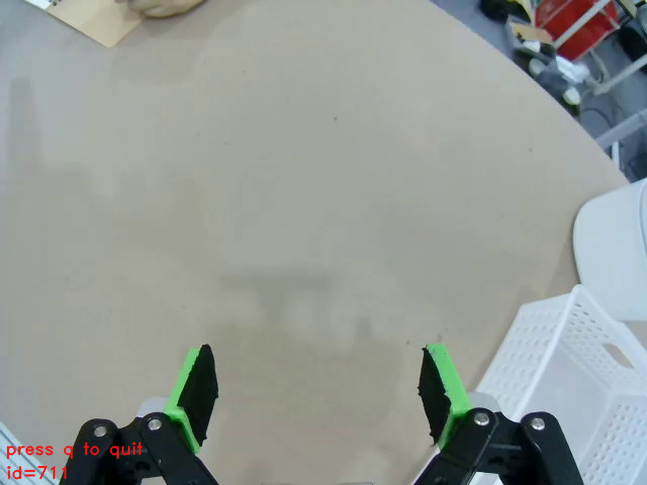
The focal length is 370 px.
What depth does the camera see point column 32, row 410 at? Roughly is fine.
214mm.

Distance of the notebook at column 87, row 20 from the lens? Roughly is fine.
266mm.

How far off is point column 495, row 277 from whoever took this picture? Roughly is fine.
288mm.

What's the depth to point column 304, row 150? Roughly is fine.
279mm.

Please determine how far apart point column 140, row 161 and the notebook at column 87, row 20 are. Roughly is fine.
195mm.

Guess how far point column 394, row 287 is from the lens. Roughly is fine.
274mm.

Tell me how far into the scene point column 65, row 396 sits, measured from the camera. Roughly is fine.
222mm.

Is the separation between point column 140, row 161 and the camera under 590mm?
Yes.

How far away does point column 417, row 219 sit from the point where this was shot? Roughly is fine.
284mm.

